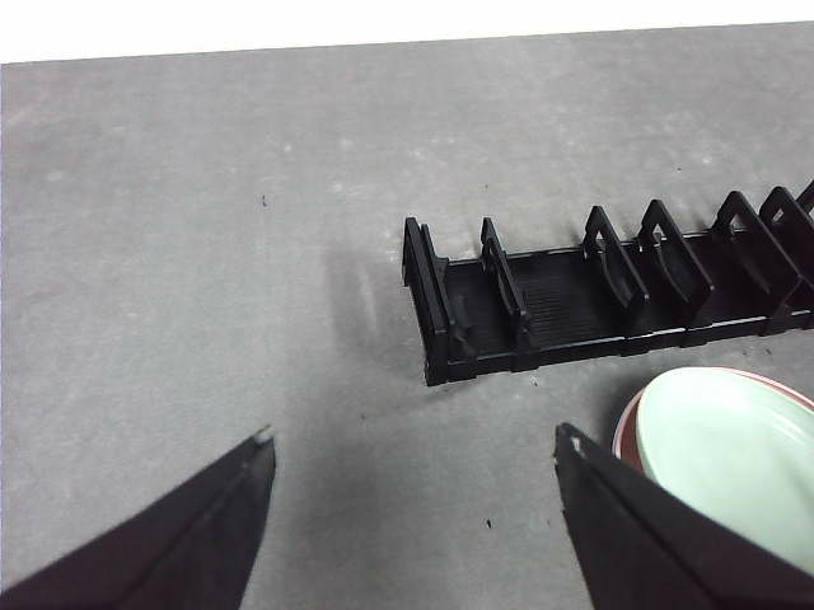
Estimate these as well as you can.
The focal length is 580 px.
At what distance from the camera does the green plate at (738, 450) appear? Answer in centimetres. Roughly is fine.
Answer:
45 cm
Estimate the camera's range to the black rack at (598, 299). Answer in centimetres. Roughly is fine.
Answer:
52 cm
The black rack at (598, 299), left or right of the fingertips, and how much? Answer in centimetres. Roughly is fine.
Answer:
right by 16 cm
